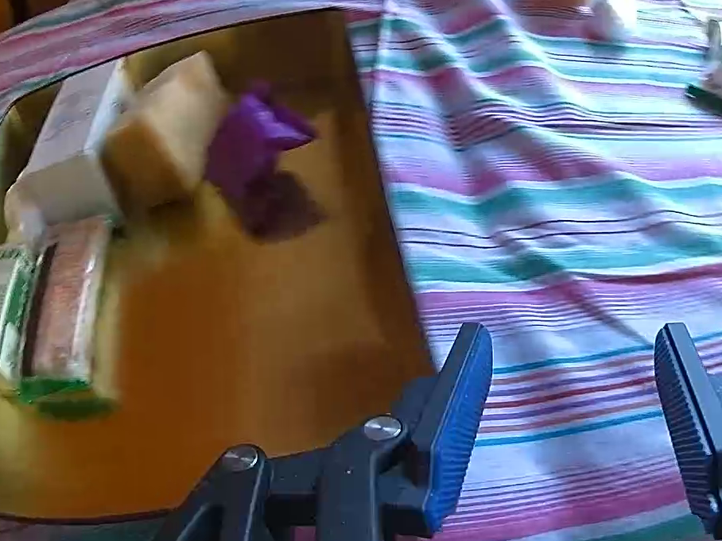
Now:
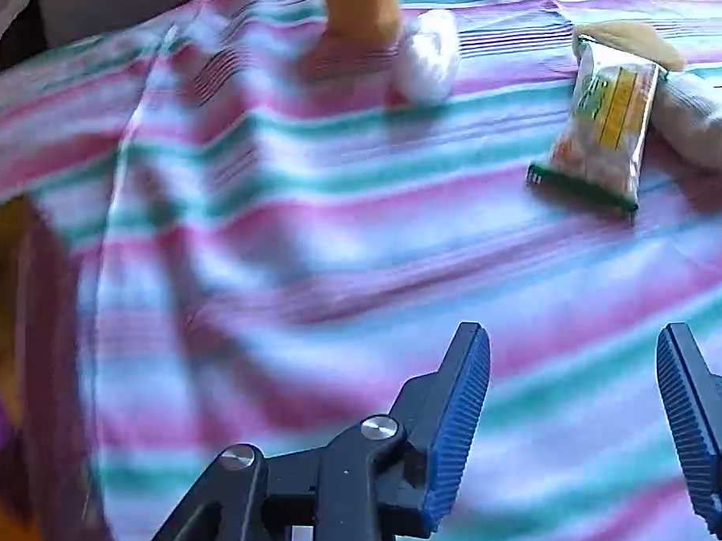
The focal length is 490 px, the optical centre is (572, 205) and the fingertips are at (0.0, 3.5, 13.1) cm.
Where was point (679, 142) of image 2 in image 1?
out of view
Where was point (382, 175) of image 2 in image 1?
[593, 72]
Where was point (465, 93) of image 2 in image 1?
[636, 43]
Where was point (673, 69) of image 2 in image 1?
out of view
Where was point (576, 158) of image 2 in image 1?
[717, 83]
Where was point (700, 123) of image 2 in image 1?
out of view
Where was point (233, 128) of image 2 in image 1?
[483, 25]
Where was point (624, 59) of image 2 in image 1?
out of view
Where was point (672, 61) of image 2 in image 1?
out of view
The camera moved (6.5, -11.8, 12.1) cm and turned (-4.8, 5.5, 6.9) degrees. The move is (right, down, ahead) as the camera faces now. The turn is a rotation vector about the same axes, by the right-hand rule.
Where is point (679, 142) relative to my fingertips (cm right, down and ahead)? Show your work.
Match in image 1: out of view, so can't triangulate
Depth by eye ≈ 29.0 cm
Right of the camera ≈ 6.5 cm
Down from the camera ≈ -3.8 cm
Offset = (right, down, depth) - fingertips = (6.5, -3.8, 29.0) - (0.0, 3.5, 13.1) = (6.5, -7.3, 15.9) cm
Between the fingers? no
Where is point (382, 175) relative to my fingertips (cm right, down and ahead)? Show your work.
Match in image 1: (593, 72)
Lens distortion: small
With the camera's turn undone = (593, 72) rotated by (4.8, -5.5, -6.9) degrees = (527, 28)
Shift in y = 28 - 175 = -147 px
Pixels from centre = 28 - 205 = -177 px
Depth = (focal length * move down - pixels from centre * move ahead) / shift = (490 * (-11.8) - (-177) * 12.1) / (-147) = (-5782 - (-2141.7)) / (-147) = -3640.3 / (-147) = 24.8 cm
Right of the camera ≈ -10.2 cm
Down from the camera ≈ -1.6 cm
Offset = (right, down, depth) - fingertips = (-10.2, -1.6, 24.8) - (0.0, 3.5, 13.1) = (-10.2, -5.1, 11.7) cm
Between the fingers? no
